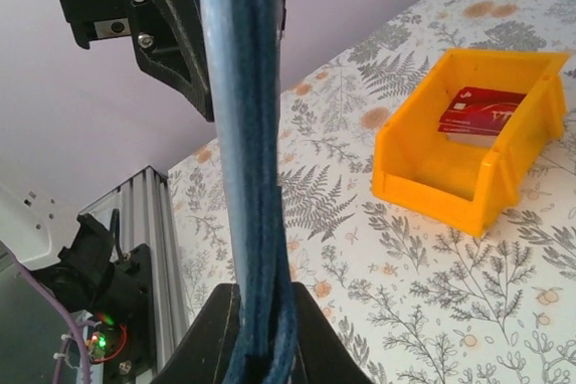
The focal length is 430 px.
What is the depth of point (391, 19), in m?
0.739
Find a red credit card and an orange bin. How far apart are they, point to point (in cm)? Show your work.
Red credit card: at (482, 108), depth ≈ 45.3 cm
Orange bin: at (451, 180), depth ≈ 44.8 cm
Gap across the image ≈ 8.3 cm
Depth gap = 45.3 − 44.8 = 0.5 cm
Straight-line distance = √(gap across the image² + depth gap²) = √(8.3² + 0.5²) = 8.3 cm
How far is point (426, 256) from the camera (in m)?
0.406
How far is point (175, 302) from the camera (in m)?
0.541
